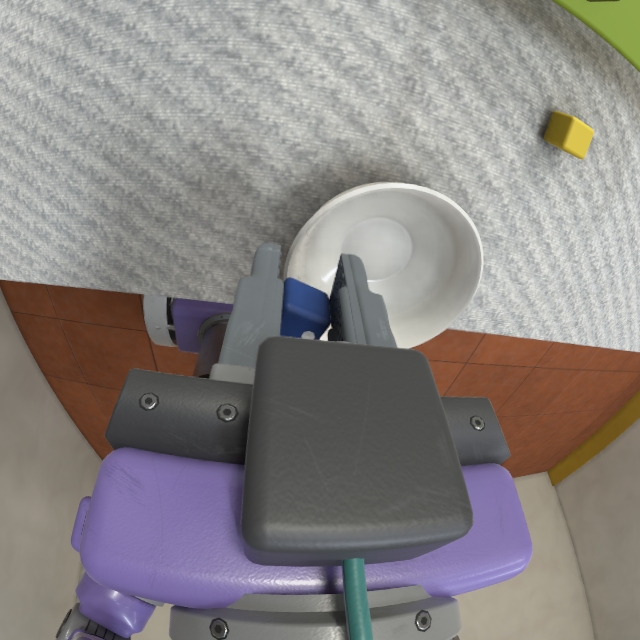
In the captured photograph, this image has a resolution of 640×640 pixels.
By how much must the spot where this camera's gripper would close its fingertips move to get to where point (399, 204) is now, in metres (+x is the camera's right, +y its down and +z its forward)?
(0.054, -0.048, 0.032)

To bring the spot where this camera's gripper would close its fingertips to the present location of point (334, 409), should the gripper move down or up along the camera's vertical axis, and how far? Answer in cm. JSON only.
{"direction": "down", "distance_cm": 3.5}

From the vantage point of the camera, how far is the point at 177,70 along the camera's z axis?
0.138m

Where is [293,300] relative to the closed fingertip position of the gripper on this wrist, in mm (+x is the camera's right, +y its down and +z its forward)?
(-5, 14, -14)

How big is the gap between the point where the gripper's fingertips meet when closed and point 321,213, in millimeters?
31

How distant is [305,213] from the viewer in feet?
0.672

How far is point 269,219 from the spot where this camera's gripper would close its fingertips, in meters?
0.071

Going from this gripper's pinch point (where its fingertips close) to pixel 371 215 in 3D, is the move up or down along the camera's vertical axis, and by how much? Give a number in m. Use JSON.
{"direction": "up", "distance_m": 0.043}

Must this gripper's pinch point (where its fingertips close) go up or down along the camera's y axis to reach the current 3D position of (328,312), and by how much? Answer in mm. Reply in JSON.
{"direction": "down", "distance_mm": 19}

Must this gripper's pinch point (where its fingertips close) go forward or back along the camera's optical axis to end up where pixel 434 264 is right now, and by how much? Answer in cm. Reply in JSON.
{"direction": "forward", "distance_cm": 6.0}

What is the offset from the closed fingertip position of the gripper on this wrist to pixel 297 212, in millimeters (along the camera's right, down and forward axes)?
(-8, -46, 47)

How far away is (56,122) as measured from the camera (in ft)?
0.466

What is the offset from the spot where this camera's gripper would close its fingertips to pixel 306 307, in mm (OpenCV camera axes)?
(1, 17, -12)

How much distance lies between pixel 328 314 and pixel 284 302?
0.070 feet

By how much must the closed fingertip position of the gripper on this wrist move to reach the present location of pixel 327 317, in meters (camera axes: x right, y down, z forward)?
(0.010, 0.021, -0.009)

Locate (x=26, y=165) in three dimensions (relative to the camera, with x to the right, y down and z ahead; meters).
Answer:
(-0.213, -0.112, 0.155)

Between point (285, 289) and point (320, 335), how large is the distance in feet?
0.086

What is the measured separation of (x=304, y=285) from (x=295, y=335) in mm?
24

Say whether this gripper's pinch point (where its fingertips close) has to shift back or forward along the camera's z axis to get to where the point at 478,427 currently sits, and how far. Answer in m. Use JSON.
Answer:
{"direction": "back", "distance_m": 0.082}

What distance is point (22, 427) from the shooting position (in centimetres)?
132.1
